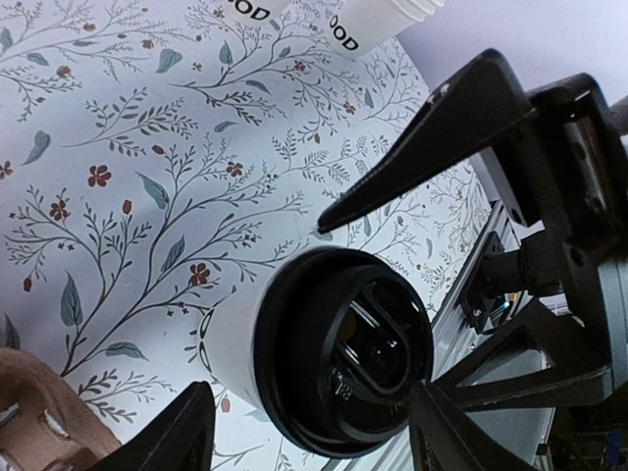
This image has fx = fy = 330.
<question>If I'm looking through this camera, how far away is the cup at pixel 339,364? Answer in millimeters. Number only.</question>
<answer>108</answer>
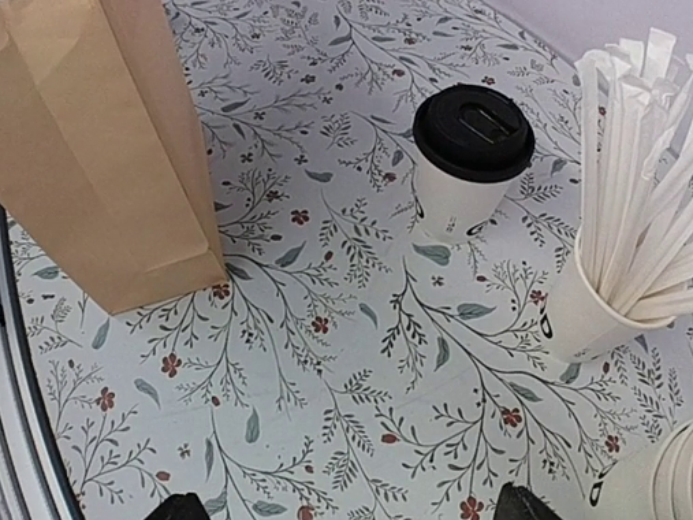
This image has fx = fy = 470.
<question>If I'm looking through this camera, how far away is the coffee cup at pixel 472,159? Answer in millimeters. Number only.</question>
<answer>292</answer>
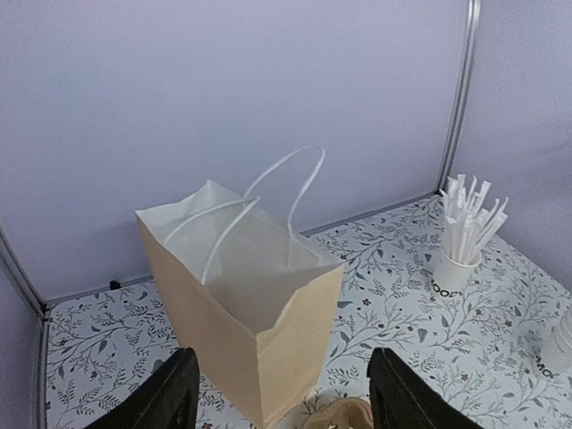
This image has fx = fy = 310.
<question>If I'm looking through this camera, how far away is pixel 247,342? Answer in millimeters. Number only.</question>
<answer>217</answer>
